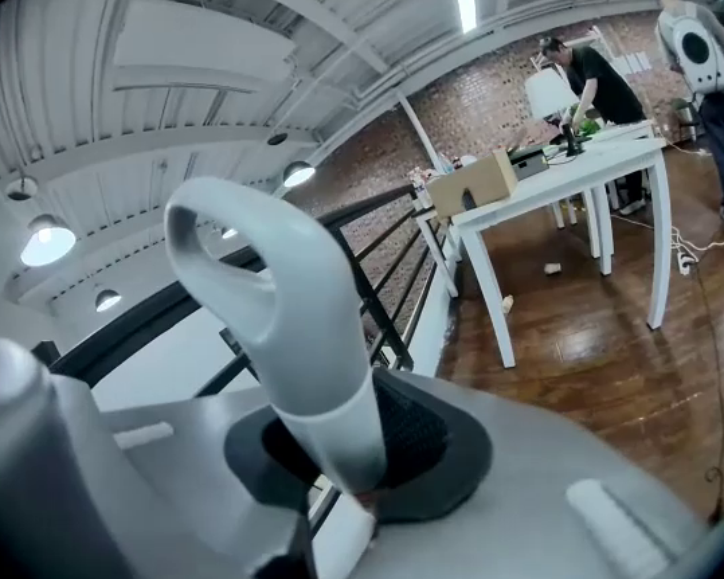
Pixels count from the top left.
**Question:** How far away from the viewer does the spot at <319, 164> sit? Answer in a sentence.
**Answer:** It's 3.77 m away.

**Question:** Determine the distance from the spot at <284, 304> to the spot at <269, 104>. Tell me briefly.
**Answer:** Roughly 3.46 m.

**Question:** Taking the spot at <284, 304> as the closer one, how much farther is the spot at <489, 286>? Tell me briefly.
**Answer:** 0.61 m more distance.

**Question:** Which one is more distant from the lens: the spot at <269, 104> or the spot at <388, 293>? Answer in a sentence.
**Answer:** The spot at <388, 293>, it's more distant.

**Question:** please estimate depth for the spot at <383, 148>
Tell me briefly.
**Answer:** Close to 3.08 m.

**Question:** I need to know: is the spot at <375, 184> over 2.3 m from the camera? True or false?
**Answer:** True

